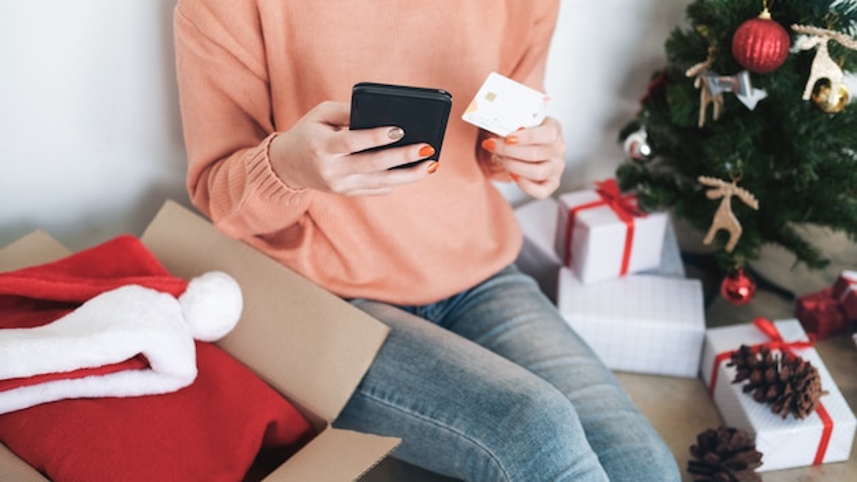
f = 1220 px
How far is the black smartphone @ 403,112 away from the small gift box with red ribbon @ 760,416, in feet?
Answer:
1.8
How long is the pine cone @ 778,381 from one end to the other, in feet?
Answer:
0.3
camera to the black smartphone distance pls
[feet]
Answer:
3.4
how long is the small gift box with red ribbon @ 760,416 actually, not in the image
[feet]
Answer:
0.6
The small gift box with red ribbon @ 760,416 — depth, in feet?
Answer:
4.3
Which is farther out, the white credit card or the pine cone @ 778,381?
Answer:
pine cone
Does the black smartphone surpass 0.3 feet in width? Reply YES or NO.
Answer:
NO
